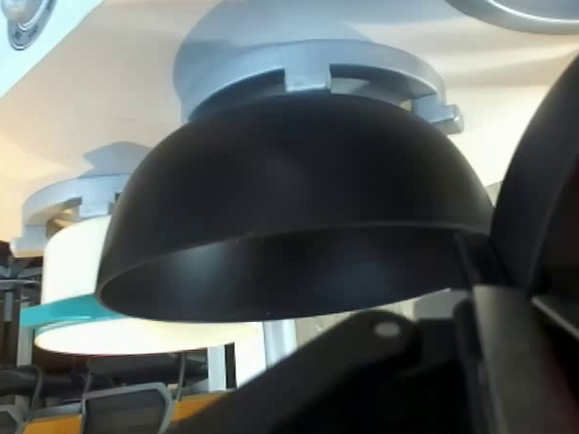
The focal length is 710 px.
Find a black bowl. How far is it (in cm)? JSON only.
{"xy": [297, 207], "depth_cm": 23.1}
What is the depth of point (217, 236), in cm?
23.0
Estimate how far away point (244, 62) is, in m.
0.296
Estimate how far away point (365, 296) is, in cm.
35.0
